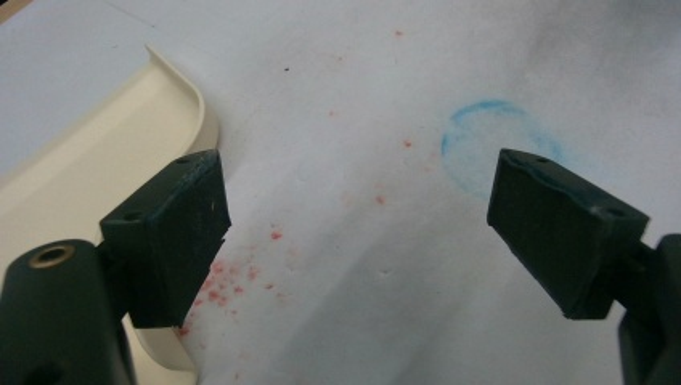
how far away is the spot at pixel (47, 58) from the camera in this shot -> 25.1 cm
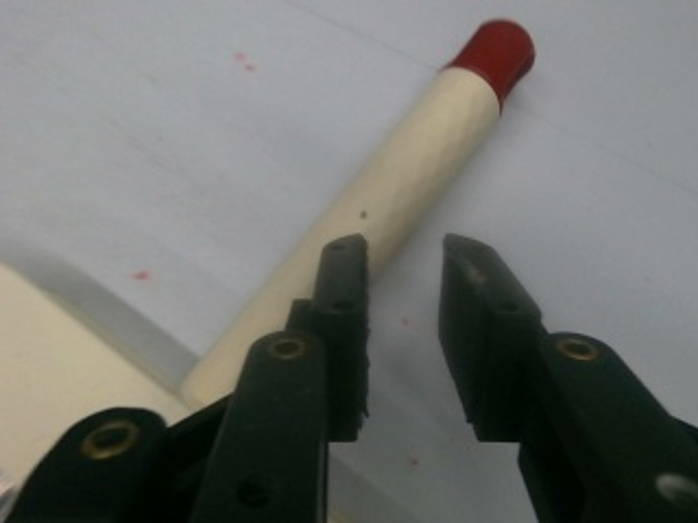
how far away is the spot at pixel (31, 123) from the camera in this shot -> 15.2 cm
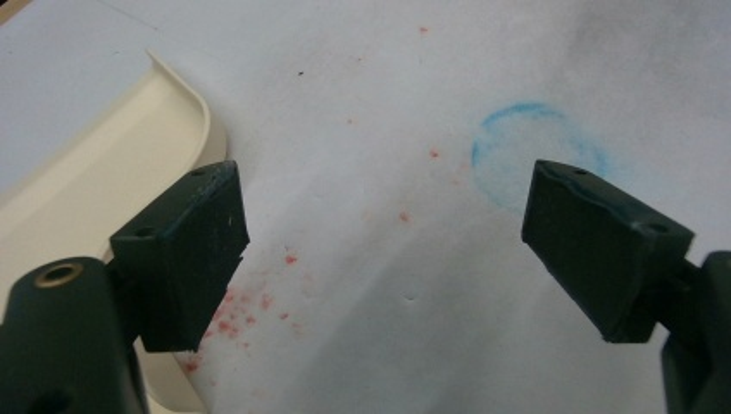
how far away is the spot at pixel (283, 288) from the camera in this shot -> 13.8 cm
